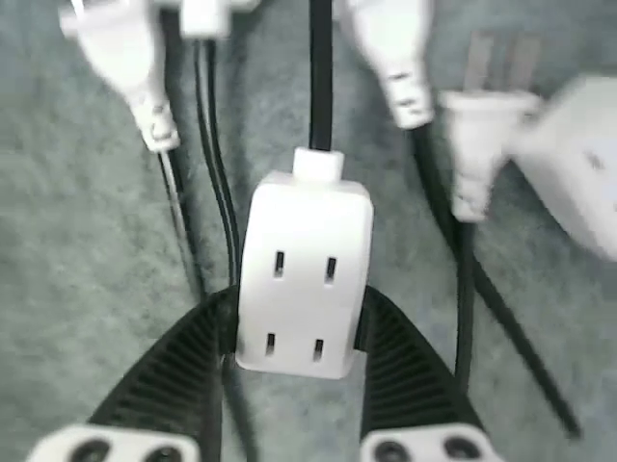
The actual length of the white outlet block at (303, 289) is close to sixty millimetres.
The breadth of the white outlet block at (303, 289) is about thirty-two millimetres.
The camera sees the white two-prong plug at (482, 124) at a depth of one hundred thirty millimetres.
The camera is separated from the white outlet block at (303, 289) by one hundred thirteen millimetres.
